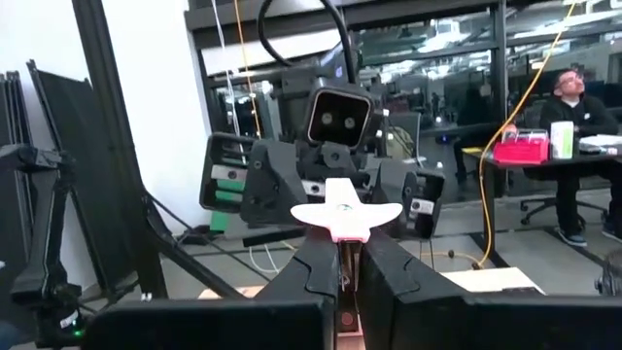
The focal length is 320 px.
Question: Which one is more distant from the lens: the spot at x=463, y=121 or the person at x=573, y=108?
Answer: spot at x=463, y=121

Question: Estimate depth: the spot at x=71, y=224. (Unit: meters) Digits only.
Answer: 2.848

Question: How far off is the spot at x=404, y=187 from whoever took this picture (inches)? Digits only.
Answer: 9.1

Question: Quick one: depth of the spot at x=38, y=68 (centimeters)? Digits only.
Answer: 271.9

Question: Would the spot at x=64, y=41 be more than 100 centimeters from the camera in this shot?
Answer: yes

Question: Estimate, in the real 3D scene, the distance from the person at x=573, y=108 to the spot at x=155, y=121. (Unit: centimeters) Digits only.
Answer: 403.7

